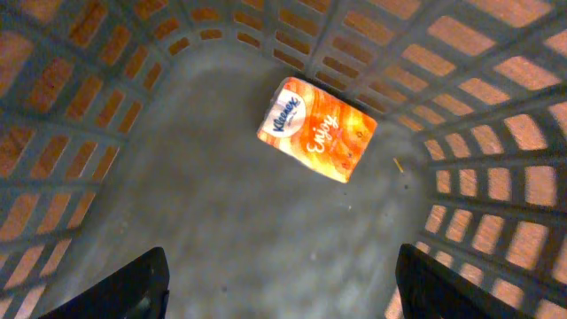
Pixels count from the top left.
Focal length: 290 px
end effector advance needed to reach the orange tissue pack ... 6.8 inches
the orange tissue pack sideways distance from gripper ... right 1.1 inches
